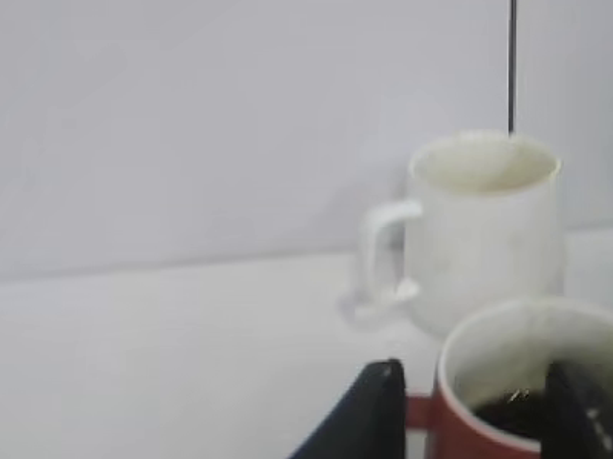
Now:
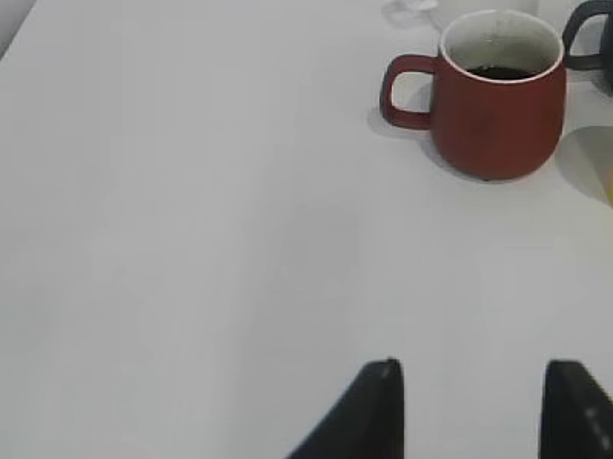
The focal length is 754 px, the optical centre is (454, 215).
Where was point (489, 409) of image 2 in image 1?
out of view
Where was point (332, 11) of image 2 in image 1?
[265, 311]
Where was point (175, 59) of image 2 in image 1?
[2, 417]
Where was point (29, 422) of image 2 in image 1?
out of view
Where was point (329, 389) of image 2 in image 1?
out of view
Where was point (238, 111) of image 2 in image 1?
out of view
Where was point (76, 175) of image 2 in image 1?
out of view
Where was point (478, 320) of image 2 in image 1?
out of view
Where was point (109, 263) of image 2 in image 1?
out of view
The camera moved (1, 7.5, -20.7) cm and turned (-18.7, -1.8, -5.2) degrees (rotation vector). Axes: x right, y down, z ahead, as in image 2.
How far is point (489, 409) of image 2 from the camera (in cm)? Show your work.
In image 1: out of view, so can't triangulate
Depth by eye ≈ 38.4 cm
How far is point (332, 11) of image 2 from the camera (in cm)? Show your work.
In image 1: (265, 311)
Lens distortion: small
Without the rotation = (265, 311) rotated by (18.7, 1.8, 5.2) degrees = (291, 46)
Shift in x = 291 − 332 = -41 px
Pixels from centre = 291 − 454 = -163 px
Depth = (focal length × move right − pixels from centre × move ahead) ÷ shift = (754 × 1 − (-163) × (-20.7)) ÷ (-41) = (754 − 3374.1) ÷ (-41) = -2620.1 ÷ (-41) = 63.9 cm
